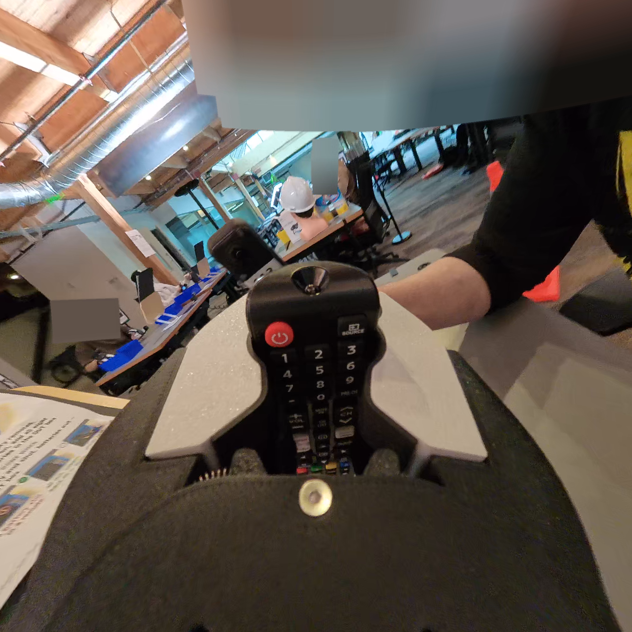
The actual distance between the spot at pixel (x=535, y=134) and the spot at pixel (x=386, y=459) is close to 39 cm.
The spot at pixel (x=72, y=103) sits 323 cm from the camera.
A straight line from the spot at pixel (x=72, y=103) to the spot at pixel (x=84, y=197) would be 109 cm long.
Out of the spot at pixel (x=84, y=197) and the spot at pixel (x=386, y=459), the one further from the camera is the spot at pixel (x=84, y=197).
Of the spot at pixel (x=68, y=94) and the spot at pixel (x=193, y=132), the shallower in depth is the spot at pixel (x=68, y=94).
